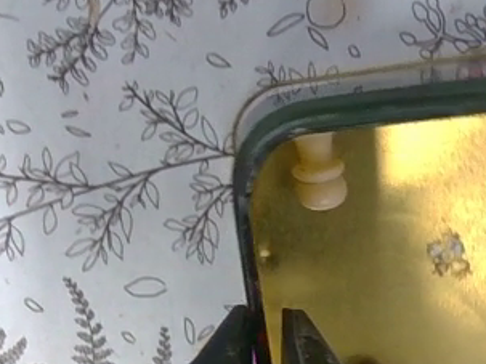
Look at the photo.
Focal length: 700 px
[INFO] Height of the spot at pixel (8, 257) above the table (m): 0.000
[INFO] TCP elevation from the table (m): 0.033
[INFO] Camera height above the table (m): 0.168
